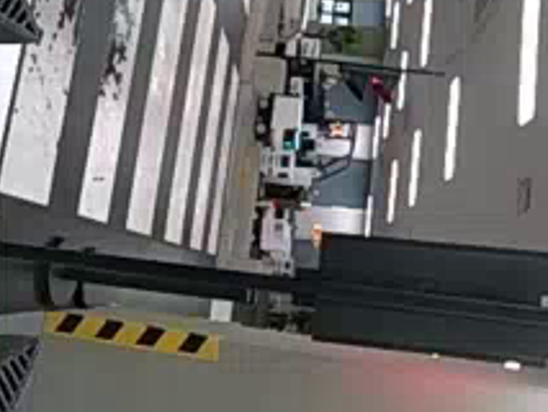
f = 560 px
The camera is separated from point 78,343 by 241 cm.
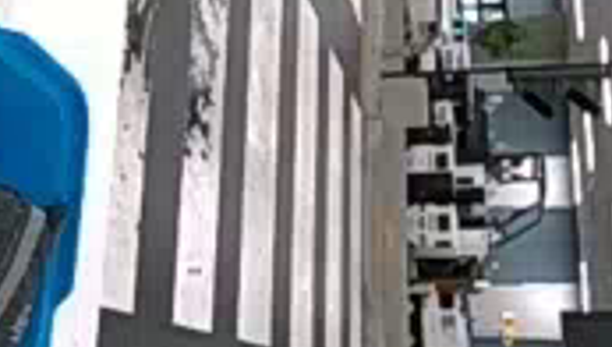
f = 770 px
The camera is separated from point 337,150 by 569 cm.
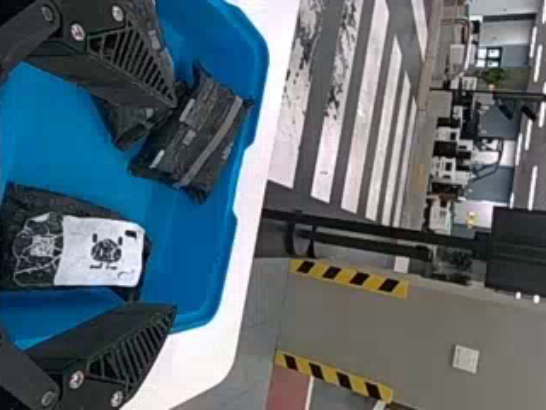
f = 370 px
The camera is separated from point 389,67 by 416 cm.
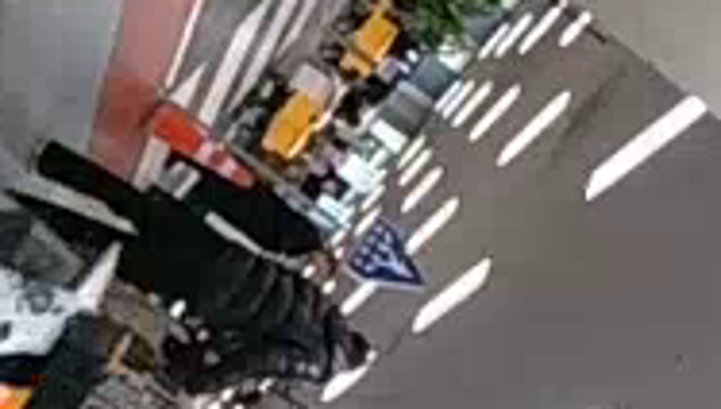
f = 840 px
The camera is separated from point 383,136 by 831 cm.
